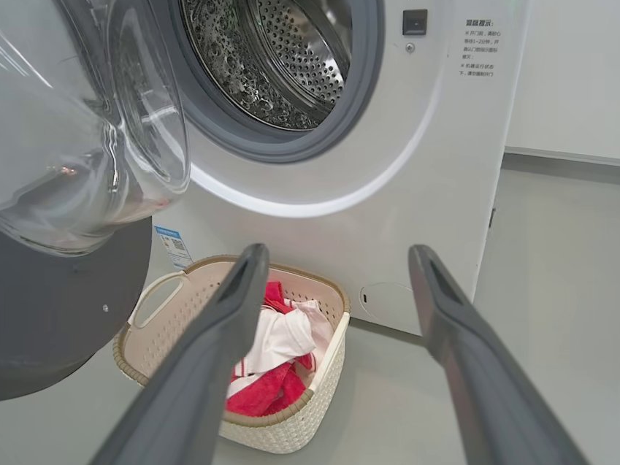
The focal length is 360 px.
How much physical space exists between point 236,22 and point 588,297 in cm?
90.3

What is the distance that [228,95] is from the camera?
56.7cm

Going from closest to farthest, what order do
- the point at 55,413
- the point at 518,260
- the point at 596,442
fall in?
the point at 596,442
the point at 55,413
the point at 518,260

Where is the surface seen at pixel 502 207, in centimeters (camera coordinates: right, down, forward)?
(47.7, -6.5, 88.0)

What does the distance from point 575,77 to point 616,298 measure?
503 mm

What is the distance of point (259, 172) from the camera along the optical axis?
1.755 ft

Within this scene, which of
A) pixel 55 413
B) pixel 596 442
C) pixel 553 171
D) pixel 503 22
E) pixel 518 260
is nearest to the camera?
pixel 503 22

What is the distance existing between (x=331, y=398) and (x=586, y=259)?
0.61 meters

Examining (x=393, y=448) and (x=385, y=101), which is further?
(x=393, y=448)

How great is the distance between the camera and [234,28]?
0.79 m

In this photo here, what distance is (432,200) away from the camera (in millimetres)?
419

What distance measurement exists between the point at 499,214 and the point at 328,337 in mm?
561

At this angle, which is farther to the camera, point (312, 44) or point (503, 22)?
point (312, 44)

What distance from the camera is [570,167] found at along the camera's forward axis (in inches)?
39.27

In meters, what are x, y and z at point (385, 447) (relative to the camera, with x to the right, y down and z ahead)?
(0.103, 0.294, 0.475)

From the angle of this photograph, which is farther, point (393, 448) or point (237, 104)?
point (237, 104)

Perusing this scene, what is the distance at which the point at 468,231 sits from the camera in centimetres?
42.2

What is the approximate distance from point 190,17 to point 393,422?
0.66 metres

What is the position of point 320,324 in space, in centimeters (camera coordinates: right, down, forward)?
(1.6, 14.3, 56.6)

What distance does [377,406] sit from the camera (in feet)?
1.72

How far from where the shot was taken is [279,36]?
82.2cm

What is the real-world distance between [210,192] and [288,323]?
9.62 inches

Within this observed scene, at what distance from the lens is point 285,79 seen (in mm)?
867
